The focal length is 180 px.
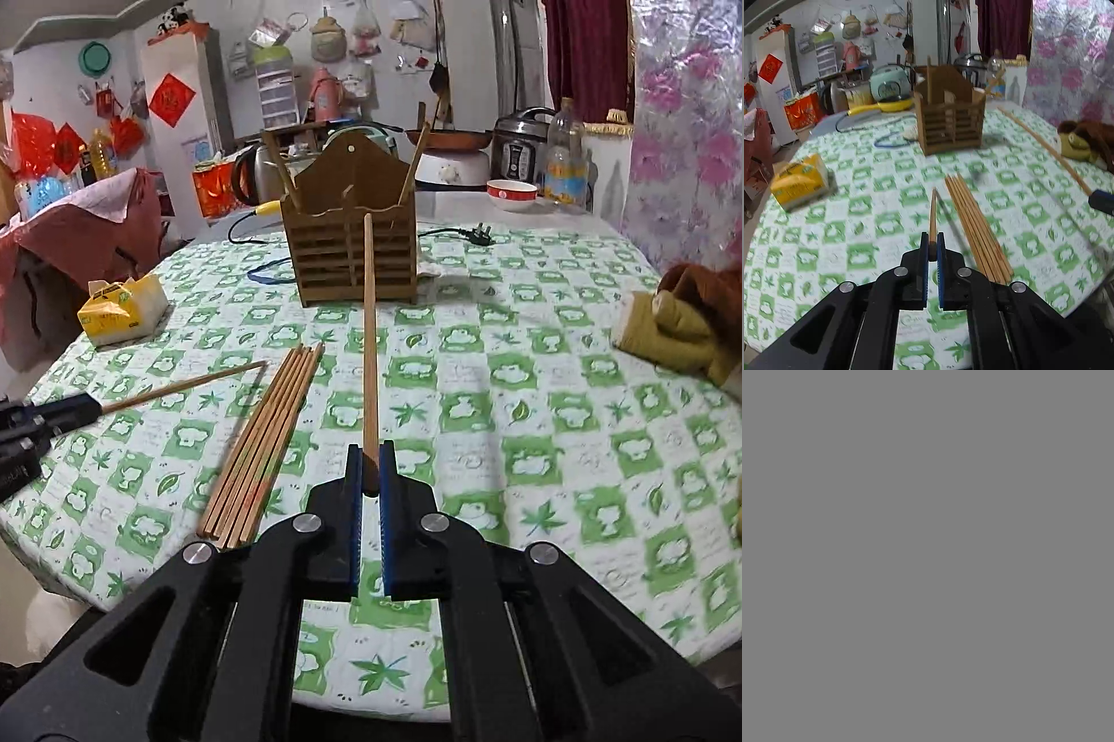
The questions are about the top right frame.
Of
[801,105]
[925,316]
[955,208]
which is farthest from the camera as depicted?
[801,105]

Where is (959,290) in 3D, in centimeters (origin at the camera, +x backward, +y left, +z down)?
(-6.7, -1.4, 4.7)

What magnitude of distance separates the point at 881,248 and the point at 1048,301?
238mm

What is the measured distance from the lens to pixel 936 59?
1.892 m

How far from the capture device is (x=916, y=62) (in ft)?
6.191

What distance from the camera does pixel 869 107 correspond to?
25.46 inches

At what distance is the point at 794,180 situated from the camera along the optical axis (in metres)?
0.263

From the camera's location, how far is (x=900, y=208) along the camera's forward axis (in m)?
0.278

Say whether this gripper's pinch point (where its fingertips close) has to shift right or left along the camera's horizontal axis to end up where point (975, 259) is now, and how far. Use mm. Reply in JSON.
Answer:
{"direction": "right", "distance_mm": 58}

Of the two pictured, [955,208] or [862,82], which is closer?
[955,208]

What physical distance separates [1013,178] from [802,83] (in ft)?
9.099

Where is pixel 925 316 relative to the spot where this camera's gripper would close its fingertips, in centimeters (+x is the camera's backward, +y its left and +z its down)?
(-2.5, 0.7, 10.3)

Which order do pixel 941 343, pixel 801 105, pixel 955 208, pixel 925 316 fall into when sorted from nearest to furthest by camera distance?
pixel 941 343 < pixel 925 316 < pixel 955 208 < pixel 801 105

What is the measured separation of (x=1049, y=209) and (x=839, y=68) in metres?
2.310

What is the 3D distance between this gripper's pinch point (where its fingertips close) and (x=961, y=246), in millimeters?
111

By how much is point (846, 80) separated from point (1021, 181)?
207.6 cm

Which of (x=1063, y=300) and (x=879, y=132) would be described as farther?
(x=879, y=132)

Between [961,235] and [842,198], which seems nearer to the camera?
[961,235]

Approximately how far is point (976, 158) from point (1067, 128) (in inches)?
16.33

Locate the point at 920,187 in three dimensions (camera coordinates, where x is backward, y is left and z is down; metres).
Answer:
(-0.314, 0.016, 0.004)

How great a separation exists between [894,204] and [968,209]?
0.395 ft

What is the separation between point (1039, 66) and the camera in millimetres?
555

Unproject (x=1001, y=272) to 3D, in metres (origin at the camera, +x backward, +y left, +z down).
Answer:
(-0.186, -0.090, 0.108)

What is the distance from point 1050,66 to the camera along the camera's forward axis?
0.500 m

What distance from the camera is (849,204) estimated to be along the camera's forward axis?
0.953 ft

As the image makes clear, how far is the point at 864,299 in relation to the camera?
0.061 m

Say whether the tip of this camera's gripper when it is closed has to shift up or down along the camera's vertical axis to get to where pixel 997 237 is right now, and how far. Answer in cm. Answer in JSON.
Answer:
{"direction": "down", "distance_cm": 3.3}
